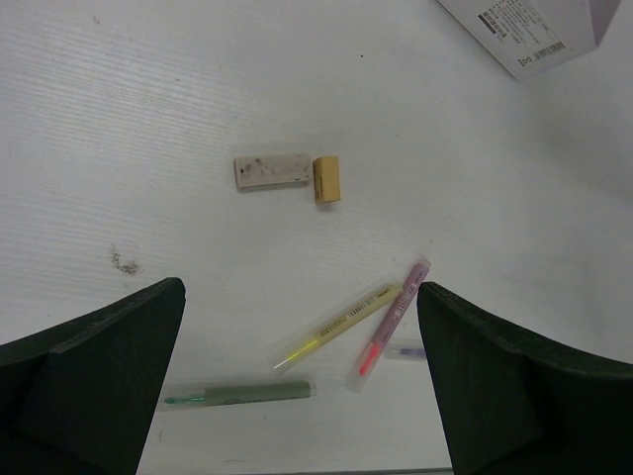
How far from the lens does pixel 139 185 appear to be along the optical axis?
25.3cm

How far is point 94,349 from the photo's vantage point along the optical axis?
9.0 centimetres

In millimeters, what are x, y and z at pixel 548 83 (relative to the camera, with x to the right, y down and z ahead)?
(228, -155, 369)

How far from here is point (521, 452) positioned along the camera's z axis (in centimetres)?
7.6

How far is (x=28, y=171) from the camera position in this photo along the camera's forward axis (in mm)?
232

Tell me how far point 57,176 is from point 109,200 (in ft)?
0.105

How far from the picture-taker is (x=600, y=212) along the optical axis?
394 millimetres

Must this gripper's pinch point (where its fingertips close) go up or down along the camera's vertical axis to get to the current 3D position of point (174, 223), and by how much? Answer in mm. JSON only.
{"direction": "up", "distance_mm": 31}

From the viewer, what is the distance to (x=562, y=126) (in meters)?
0.375

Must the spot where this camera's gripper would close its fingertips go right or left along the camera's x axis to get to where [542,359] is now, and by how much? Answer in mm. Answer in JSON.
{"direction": "right", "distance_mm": 49}

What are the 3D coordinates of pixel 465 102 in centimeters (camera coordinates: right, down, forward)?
(13.4, -12.4, 33.7)

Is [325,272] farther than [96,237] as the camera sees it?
Yes

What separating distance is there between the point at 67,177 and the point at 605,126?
48.9cm

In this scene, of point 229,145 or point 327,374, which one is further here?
point 327,374

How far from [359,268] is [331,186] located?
71 millimetres

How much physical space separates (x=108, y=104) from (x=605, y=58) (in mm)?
470

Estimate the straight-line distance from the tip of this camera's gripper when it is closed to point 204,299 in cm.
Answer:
13.8

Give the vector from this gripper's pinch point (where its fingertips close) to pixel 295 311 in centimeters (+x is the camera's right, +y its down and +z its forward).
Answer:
(-0.7, 3.3, 13.9)

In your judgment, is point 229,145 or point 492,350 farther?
point 229,145

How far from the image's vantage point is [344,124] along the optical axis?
0.299m

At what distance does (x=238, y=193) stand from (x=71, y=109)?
11.5cm

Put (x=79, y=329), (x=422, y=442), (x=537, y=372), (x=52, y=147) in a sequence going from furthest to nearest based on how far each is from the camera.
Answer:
(x=422, y=442), (x=52, y=147), (x=79, y=329), (x=537, y=372)

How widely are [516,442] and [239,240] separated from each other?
222 millimetres

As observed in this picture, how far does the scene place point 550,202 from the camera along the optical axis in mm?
370

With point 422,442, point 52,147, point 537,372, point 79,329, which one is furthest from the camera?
point 422,442

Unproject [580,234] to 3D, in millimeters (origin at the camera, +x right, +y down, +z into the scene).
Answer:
(269, -10, 384)

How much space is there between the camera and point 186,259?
263 mm
